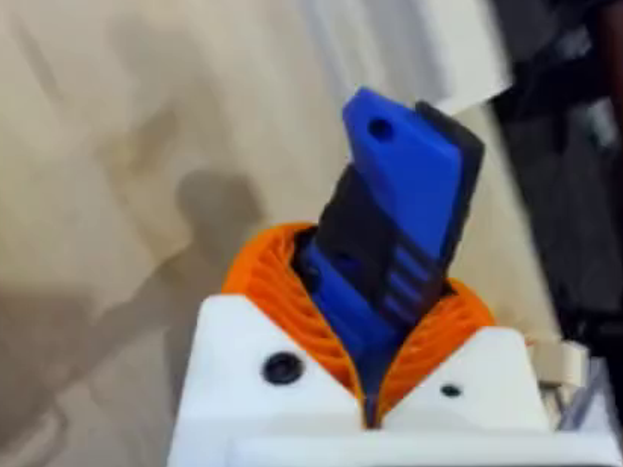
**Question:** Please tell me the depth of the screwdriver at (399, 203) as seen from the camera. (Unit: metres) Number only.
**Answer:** 0.148

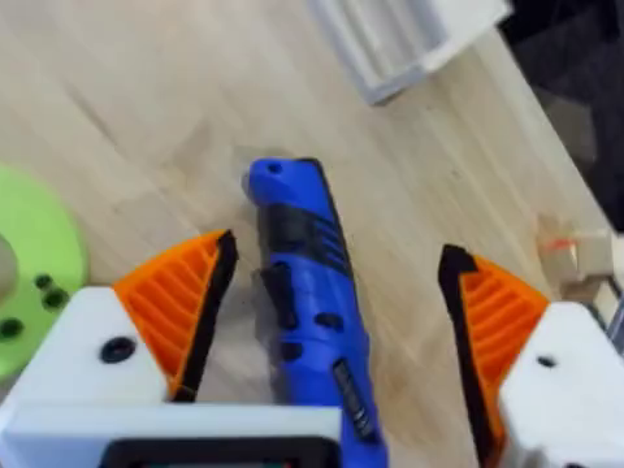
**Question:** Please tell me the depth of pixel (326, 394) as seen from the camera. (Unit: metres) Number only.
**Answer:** 0.237

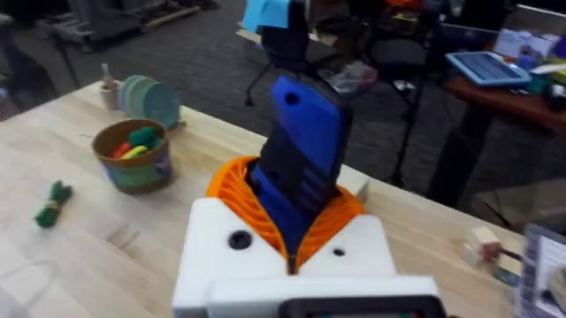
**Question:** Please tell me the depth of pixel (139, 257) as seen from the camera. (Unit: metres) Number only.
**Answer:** 0.535

